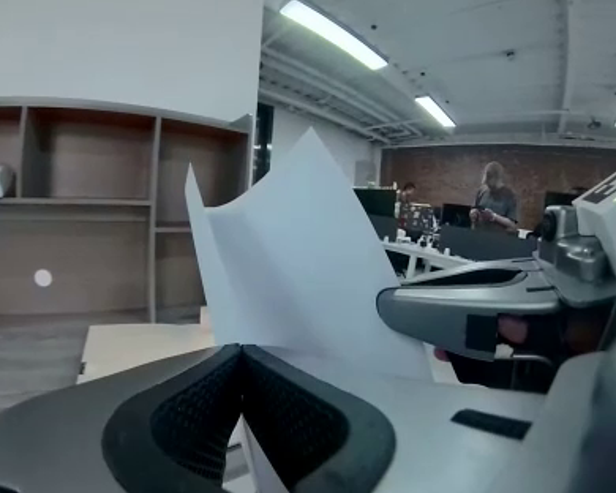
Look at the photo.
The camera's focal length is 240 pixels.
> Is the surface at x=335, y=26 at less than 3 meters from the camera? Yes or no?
Yes.
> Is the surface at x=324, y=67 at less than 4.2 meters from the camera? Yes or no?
Yes.
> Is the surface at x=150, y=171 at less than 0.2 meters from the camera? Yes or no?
No.
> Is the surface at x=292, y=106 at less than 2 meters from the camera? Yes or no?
No.
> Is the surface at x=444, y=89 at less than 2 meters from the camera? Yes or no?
No.
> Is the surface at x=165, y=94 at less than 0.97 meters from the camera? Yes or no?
Yes.
